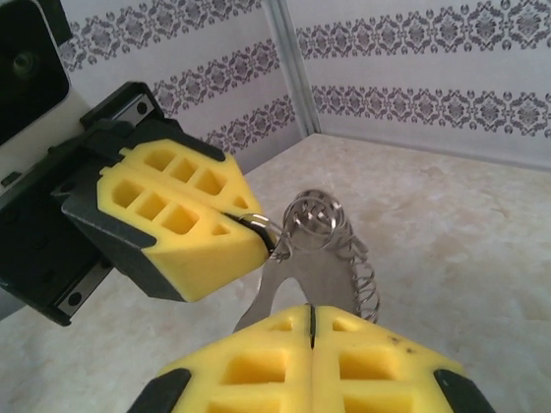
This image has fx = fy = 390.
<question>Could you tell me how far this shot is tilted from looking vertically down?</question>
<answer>61°.</answer>
